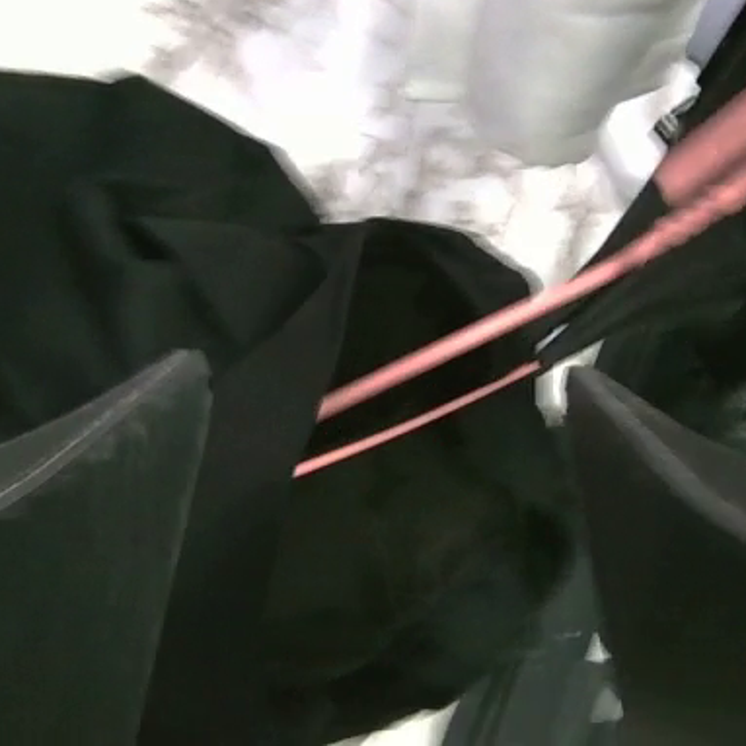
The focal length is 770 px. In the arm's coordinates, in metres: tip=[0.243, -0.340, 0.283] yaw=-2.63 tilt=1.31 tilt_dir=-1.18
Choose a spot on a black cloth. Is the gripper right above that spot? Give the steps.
Black cloth: at (4, 248)
Spot straight below the gripper: (179, 520)
Error right in the image ≈ -0.098 m
Error up in the image ≈ 0.123 m
Image right, in the arm's axes = (cos(yaw), sin(yaw)) = (cos(-2.63), sin(-2.63)) = (-0.872, -0.490)
Image up, in the arm's axes = (-sin(yaw), cos(yaw)) = (0.490, -0.872)
Move = error right × image right + error up × image up = -0.098 × (-0.872, -0.490) + 0.123 × (0.490, -0.872) = (0.146, -0.059) m
New position = tip + move = (0.243, -0.340) + (0.146, -0.059) = (0.389, -0.399) m
Length of the move = √(0.146² + (-0.059)²) = 0.157 m
Lined up (within 0.02 m)? 0.157 ≥ 0.02, so no
